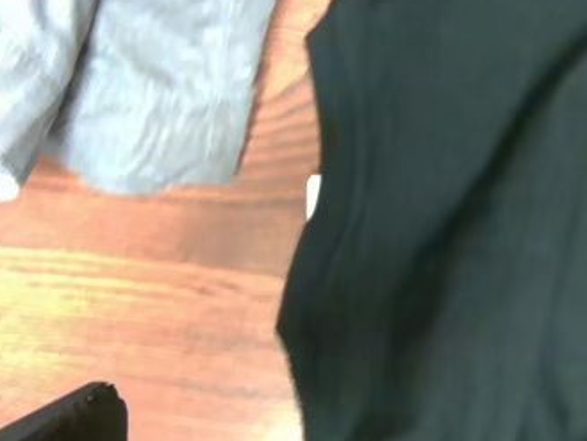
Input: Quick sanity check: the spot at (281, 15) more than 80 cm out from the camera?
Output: No.
